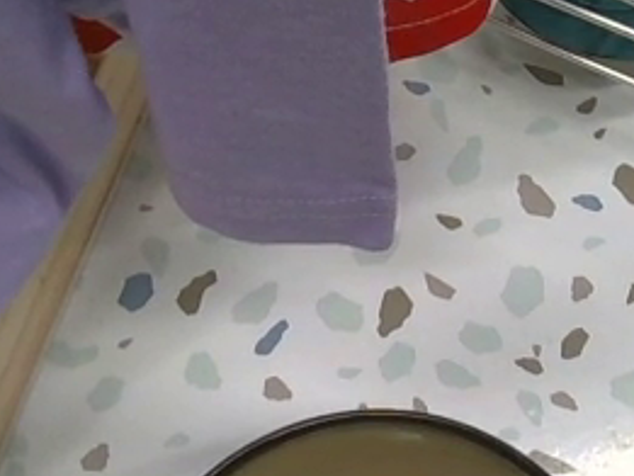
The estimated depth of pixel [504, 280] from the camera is 35.6 cm.
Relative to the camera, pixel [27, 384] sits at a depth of 34.1 cm.
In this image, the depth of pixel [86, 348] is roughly 34.9 cm.
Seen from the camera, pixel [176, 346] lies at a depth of 34.8 cm.
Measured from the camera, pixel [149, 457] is 32.9 cm away.
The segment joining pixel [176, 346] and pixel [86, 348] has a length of 3.2 cm.
